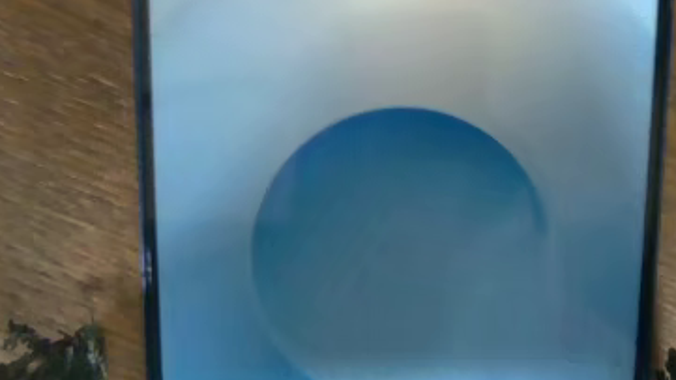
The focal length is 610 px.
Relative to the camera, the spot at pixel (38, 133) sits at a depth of 9.9 centimeters.
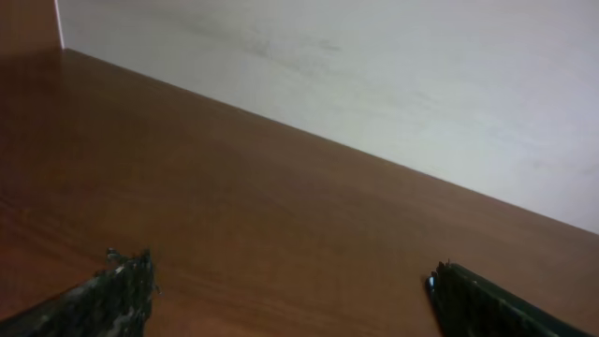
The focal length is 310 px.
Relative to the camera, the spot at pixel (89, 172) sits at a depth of 35.8 centimeters.
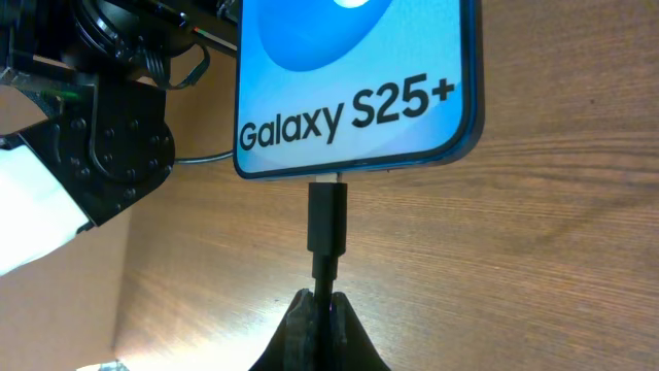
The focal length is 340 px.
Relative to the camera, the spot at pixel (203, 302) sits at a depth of 52.2 centimeters.
